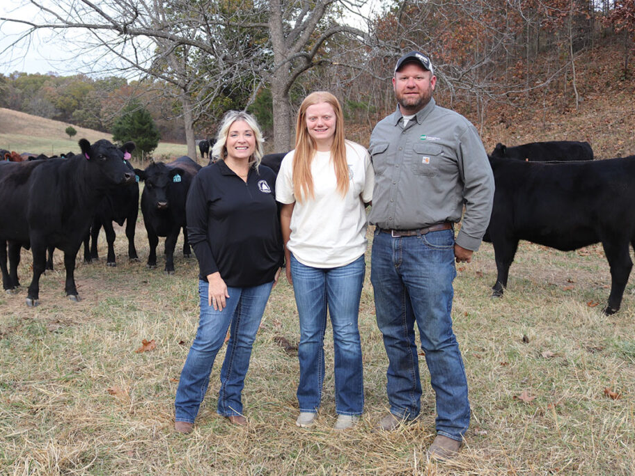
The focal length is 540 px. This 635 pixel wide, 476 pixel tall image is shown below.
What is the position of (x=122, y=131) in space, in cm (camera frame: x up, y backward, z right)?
(589, -2986, -1084)

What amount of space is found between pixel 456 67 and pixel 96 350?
28.6 feet

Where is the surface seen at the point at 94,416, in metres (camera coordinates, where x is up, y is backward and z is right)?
(-1.29, -3.89, -1.61)

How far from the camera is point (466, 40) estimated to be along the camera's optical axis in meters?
19.1

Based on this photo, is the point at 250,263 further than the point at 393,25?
No

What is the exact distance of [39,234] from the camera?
706 cm

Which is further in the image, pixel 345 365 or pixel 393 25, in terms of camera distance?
pixel 393 25

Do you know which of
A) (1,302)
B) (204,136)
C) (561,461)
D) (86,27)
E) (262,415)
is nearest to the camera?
(561,461)

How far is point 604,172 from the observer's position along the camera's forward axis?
6536 mm

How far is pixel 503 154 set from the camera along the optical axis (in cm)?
965

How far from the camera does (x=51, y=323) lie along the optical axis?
6.05 metres

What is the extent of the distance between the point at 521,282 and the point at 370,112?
67.9 ft

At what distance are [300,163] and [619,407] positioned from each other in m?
2.94

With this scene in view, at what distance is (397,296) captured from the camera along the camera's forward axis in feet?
11.6

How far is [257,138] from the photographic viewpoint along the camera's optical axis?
3.68 m

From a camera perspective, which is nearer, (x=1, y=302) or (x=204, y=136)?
(x=1, y=302)

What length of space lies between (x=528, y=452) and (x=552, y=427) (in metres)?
0.41

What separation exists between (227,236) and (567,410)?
278 cm

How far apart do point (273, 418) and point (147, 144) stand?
28291mm

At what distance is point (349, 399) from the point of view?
3680 millimetres

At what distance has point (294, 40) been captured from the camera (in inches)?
503

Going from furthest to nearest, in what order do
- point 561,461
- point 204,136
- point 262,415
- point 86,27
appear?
point 204,136 > point 86,27 > point 262,415 > point 561,461

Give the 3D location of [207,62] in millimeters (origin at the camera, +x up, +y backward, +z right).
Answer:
(4480, -13770, -2825)
